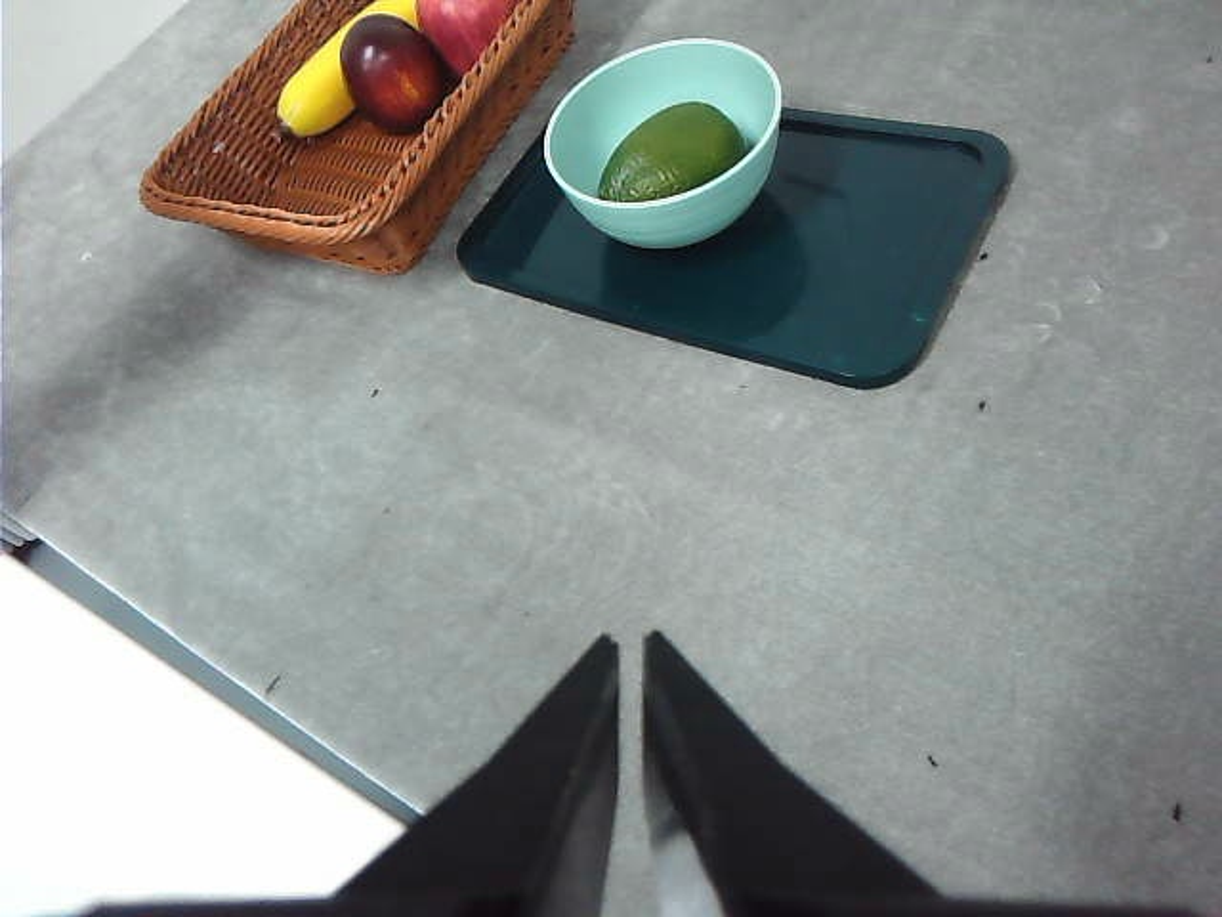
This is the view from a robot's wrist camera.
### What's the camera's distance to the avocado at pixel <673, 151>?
~42.2 centimeters

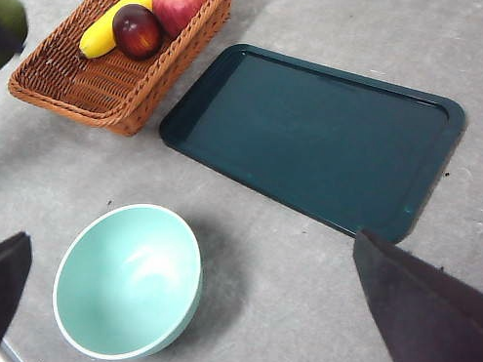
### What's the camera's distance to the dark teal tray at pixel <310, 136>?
~42.8 centimeters

